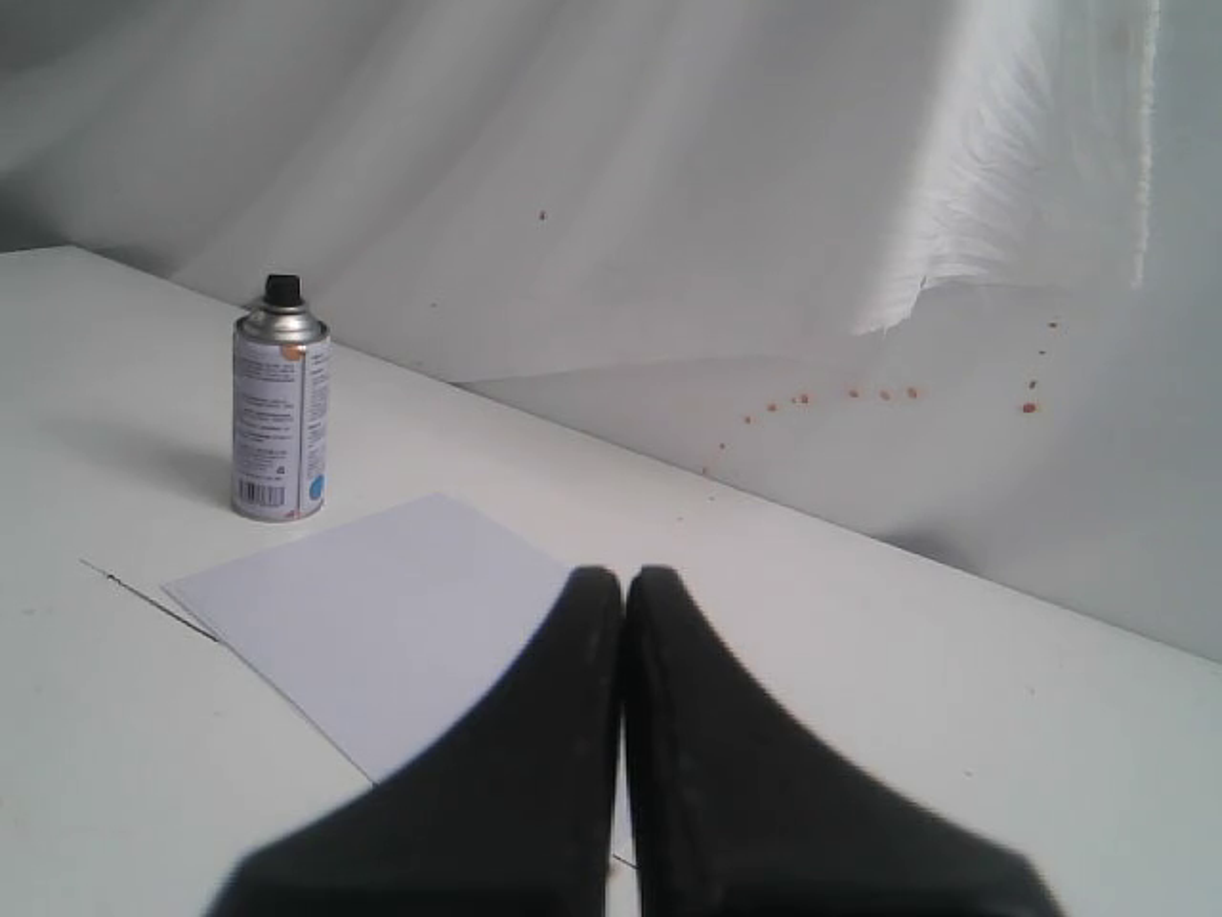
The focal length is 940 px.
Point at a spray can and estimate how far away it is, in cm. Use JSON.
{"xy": [279, 419], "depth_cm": 59.9}
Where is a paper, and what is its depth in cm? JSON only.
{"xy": [384, 619], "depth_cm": 55.2}
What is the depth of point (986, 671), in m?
0.604
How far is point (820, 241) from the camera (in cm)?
66.9
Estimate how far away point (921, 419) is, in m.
0.702
